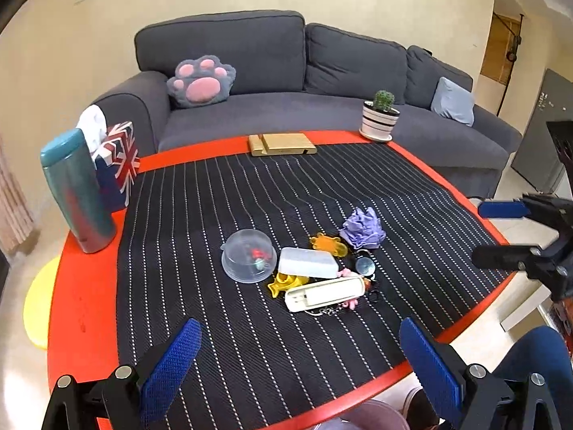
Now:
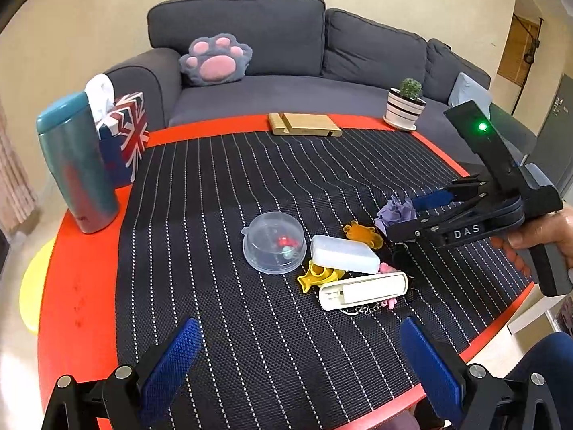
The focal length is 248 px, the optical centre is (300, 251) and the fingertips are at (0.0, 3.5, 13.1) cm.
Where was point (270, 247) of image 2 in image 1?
[245, 260]
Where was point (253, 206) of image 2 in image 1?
[231, 224]
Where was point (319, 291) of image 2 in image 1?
[285, 295]
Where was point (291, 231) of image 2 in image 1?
[263, 245]
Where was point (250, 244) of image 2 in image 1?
[227, 258]
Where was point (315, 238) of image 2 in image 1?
[283, 250]
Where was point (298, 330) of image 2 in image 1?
[269, 330]
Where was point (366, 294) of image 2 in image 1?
[327, 296]
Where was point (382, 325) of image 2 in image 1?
[344, 323]
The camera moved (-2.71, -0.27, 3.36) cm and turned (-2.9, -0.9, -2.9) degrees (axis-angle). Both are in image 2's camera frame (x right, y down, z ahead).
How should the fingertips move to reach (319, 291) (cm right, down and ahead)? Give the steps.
Match in image 1: (285, 295)
Lens distortion: small
Without the rotation = (285, 295) rotated by (2.9, 0.9, 2.9) degrees = (287, 281)
Disparity in x = 287 − 319 = -32 px
Pixels from centre = 287 − 300 = -13 px
Depth = (focal length × move right − pixels from centre × move ahead) / disparity = (248 × (-2.71) − (-13) × 3.36) / (-32) = (-672.08 − (-43.68)) / (-32) = -628.4 / (-32) = 19.6 cm
Right of the camera = (x − centre x) × depth / focal length = (319 − 300) × 19.6 / 248 = 1.5 cm
Down from the camera = (y − centre y) × depth / focal length = (291 − 251) × 19.6 / 248 = 3.2 cm
Offset = (right, down, depth) − fingertips = (1.5, 3.2, 19.6) − (0.0, 3.5, 13.1) = (1.5, -0.3, 6.5) cm
Would the fingertips close on that exact spot? no
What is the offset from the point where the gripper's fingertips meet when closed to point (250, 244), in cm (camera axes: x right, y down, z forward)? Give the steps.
Match in image 1: (227, 258)
Lens distortion: too large to triangulate
Estimated depth ≈ 20.8 cm
Right of the camera = (x − centre x) × depth / focal length = (250 − 300) × 20.8 / 248 = -4.2 cm
Down from the camera = (y − centre y) × depth / focal length = (244 − 251) × 20.8 / 248 = -0.6 cm
Offset = (right, down, depth) − fingertips = (-4.2, -0.6, 20.8) − (0.0, 3.5, 13.1) = (-4.2, -4.1, 7.7) cm
Would the fingertips close on that exact spot? no
